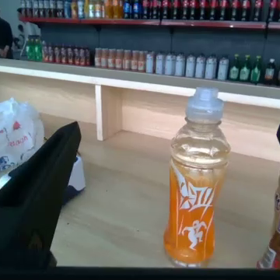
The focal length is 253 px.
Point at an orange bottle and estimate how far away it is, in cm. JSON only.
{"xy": [198, 186], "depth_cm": 28.1}
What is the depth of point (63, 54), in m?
2.429
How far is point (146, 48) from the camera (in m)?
2.416
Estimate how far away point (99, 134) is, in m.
0.651
